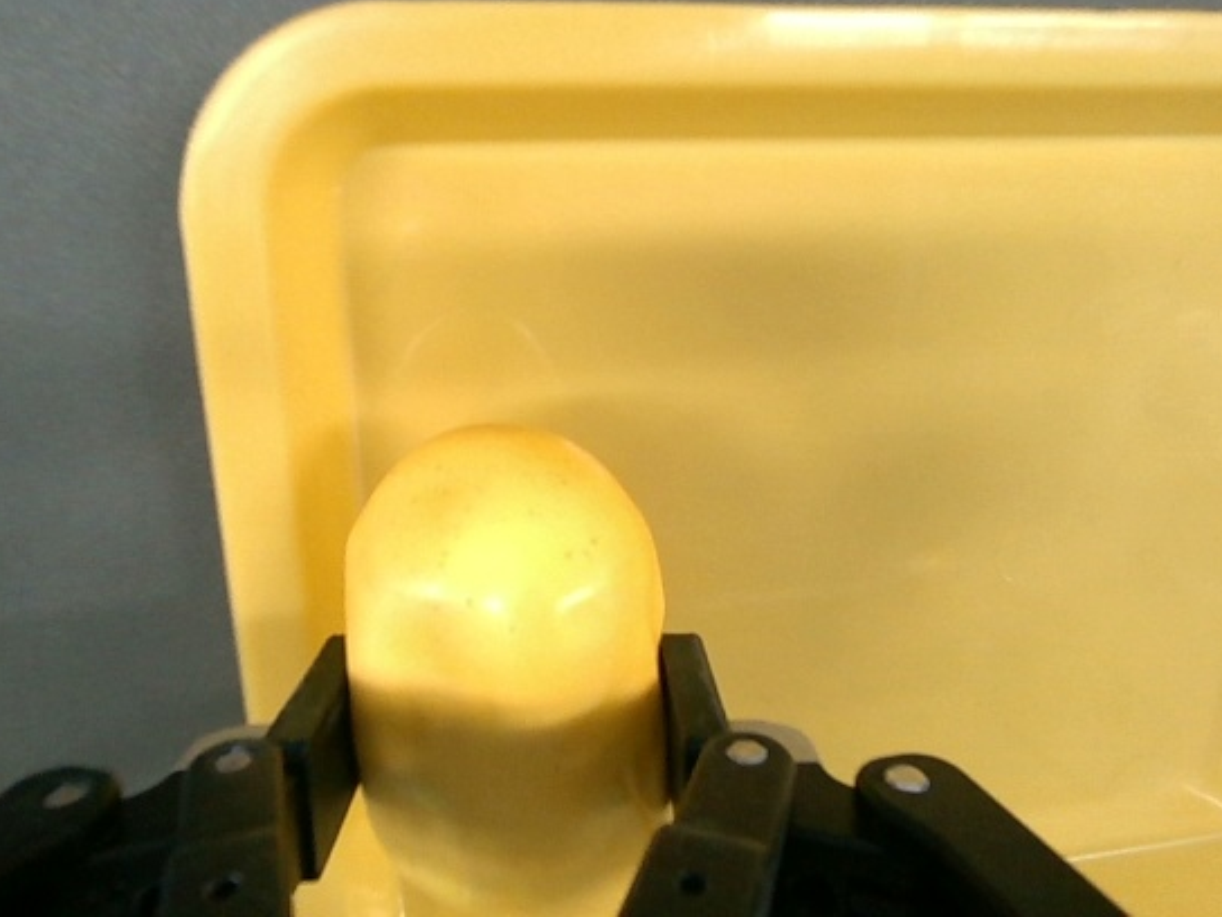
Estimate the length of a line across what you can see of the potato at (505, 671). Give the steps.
Real span ≈ 5.0 cm
Opposite edges: (349, 674), (657, 669)
Apparent span = √((657 - 349)² + (674 - 669)²) = 308 px
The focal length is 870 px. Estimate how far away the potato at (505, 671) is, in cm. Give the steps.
Distance = focal length · real span / apparent span = 870 · 5.0 / 308 = 14.1 cm
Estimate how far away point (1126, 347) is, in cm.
22.0
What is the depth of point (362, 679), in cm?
13.8
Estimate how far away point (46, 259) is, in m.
0.178
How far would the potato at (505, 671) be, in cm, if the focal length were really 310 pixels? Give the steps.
Distance = focal length · real span / apparent span = 310 · 5.0 / 308 = 5.0 cm
